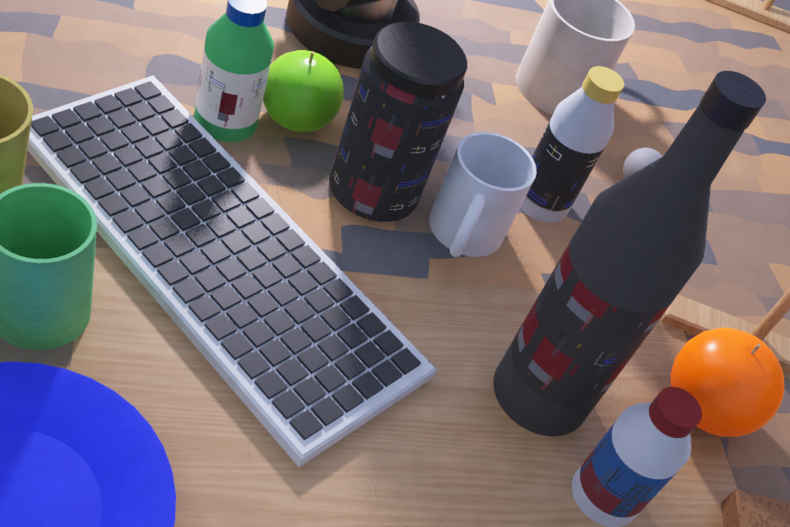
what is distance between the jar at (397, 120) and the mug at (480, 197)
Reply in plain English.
Around 91 mm.
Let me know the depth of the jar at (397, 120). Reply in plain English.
Close to 758 mm.
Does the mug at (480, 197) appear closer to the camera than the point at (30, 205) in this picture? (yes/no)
no
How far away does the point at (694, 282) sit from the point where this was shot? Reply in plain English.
Looks like 898 mm.
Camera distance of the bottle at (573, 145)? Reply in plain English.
833 mm or so.
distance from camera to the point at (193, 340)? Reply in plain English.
Approximately 715 mm.
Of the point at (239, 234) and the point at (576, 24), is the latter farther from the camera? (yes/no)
yes
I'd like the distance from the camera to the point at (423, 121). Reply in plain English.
The point at (423, 121) sits about 759 mm away.
